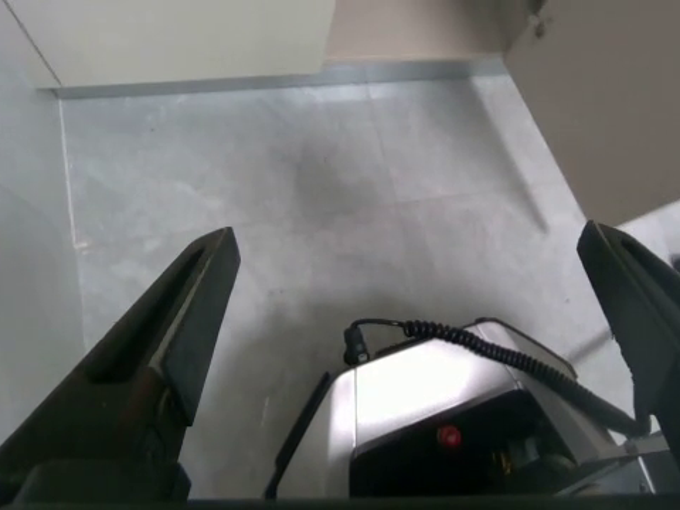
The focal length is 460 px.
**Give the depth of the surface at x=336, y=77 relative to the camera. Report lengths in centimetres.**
About 91.1 centimetres.

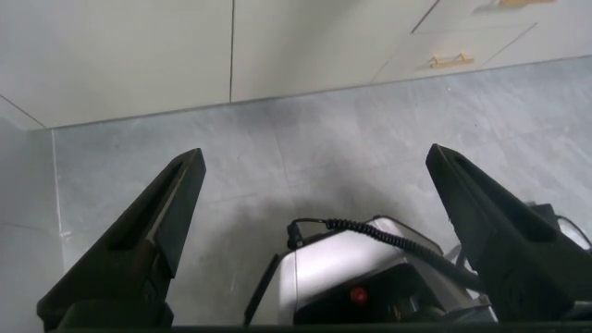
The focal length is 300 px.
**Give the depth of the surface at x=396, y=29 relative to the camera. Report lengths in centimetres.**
About 65.5 centimetres.

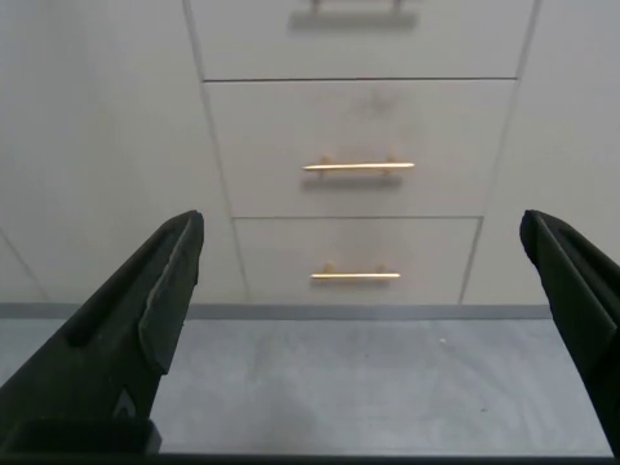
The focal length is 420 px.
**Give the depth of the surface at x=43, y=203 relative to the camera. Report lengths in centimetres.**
About 72.6 centimetres.

